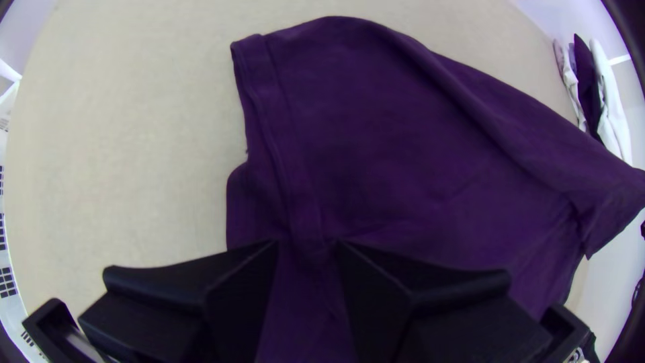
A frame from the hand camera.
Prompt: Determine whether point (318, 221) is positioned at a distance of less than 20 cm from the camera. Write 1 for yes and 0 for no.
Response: 1

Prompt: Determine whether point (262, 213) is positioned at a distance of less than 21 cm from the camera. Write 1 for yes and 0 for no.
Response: 1

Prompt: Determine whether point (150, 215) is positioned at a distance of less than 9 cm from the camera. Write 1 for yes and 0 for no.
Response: 0

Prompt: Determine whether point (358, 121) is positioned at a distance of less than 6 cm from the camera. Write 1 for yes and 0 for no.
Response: 0

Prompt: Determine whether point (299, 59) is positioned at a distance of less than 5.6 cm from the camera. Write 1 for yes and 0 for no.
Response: 0

